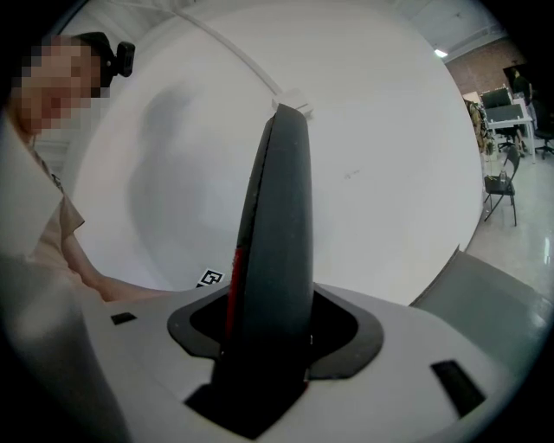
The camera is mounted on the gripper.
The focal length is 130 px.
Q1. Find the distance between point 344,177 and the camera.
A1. About 37.3 cm.

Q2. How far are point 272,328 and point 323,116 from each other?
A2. 48.5 cm or so.

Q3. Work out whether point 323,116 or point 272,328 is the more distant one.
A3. It would be point 323,116.

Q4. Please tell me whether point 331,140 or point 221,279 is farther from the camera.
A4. point 221,279

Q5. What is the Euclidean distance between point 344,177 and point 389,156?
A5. Somewhere around 22.2 cm.

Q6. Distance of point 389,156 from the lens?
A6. Its depth is about 35.9 cm.

